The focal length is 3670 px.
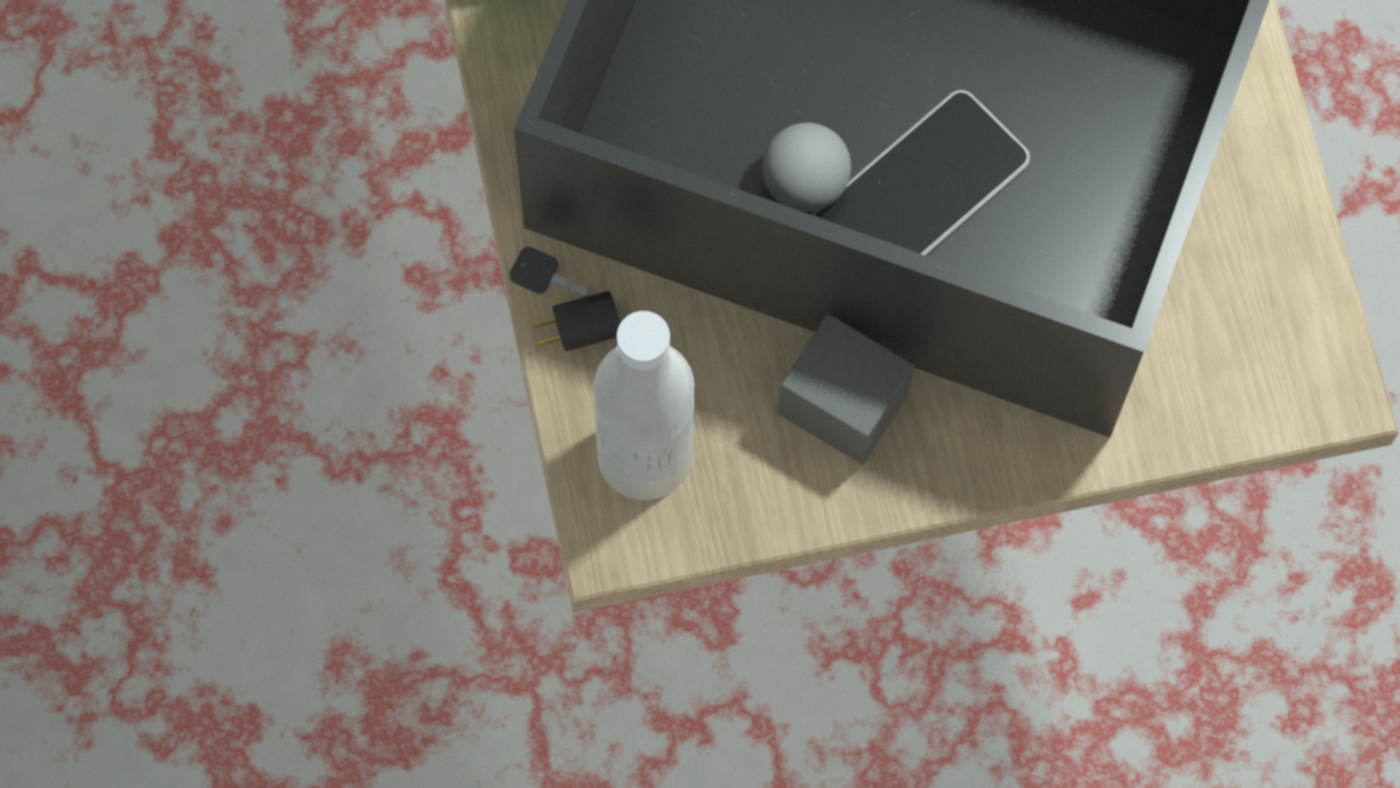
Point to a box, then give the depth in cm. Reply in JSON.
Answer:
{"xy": [845, 389], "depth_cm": 227.5}

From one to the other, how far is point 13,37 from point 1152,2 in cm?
133.9

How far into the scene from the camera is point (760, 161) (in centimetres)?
238.4

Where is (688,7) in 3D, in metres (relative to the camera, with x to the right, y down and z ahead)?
(-0.008, -0.254, 2.417)

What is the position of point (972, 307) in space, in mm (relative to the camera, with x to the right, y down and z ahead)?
(164, -52, 2205)

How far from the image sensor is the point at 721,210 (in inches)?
86.97

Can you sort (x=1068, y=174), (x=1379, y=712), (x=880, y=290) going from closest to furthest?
(x=880, y=290) → (x=1068, y=174) → (x=1379, y=712)

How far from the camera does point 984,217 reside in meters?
2.37

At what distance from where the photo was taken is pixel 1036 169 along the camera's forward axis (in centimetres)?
238.4

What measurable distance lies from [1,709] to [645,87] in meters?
1.07

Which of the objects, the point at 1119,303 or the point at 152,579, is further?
the point at 152,579

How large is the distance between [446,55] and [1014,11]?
3.449 feet

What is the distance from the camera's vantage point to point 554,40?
2.23 metres

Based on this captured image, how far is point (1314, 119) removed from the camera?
132.31 inches

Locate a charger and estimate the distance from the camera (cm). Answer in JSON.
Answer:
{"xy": [583, 321], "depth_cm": 233.0}

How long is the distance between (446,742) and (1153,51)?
106.0 cm

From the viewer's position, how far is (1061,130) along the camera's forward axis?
2392mm

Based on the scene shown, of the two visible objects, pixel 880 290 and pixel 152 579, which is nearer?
pixel 880 290

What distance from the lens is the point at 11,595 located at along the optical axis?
3208 millimetres
